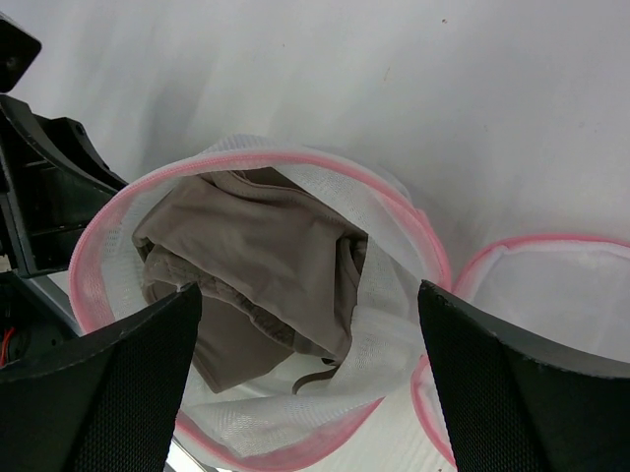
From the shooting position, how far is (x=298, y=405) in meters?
0.175

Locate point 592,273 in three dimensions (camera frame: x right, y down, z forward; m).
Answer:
(0.156, 0.021, 0.212)

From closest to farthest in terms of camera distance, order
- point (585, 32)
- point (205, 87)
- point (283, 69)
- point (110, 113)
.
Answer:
point (585, 32)
point (283, 69)
point (205, 87)
point (110, 113)

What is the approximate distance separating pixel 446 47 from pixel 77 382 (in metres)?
0.262

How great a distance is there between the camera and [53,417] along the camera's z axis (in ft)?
0.213

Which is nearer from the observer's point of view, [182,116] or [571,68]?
[571,68]

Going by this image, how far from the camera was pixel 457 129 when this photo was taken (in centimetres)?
24.1

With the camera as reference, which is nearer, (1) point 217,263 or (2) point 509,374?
(2) point 509,374

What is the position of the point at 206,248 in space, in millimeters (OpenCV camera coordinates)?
(-46, 5, 165)

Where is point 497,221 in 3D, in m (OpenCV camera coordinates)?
(0.111, -0.009, 0.231)

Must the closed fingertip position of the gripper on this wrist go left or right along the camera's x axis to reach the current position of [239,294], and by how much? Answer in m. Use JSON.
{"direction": "left", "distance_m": 0.030}

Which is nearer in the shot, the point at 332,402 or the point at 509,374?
the point at 509,374

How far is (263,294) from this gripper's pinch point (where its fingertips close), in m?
0.028

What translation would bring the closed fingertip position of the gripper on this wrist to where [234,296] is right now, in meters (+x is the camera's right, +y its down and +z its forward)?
(-0.033, 0.005, 0.020)

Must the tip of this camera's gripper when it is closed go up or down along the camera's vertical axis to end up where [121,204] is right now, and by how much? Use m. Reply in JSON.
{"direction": "up", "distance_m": 0.034}

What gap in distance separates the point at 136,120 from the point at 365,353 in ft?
0.961

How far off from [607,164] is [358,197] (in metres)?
0.155

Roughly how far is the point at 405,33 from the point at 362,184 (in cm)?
15.5

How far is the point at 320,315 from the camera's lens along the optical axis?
0.177 meters

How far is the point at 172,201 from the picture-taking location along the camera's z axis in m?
0.163

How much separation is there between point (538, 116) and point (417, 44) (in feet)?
0.291

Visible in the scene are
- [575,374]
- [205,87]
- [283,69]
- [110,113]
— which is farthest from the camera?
[110,113]

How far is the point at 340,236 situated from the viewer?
7.45 inches

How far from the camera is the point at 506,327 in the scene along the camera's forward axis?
98 mm

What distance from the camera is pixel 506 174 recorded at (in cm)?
23.0

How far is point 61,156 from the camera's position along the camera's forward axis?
220 mm

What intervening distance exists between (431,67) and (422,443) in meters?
0.244
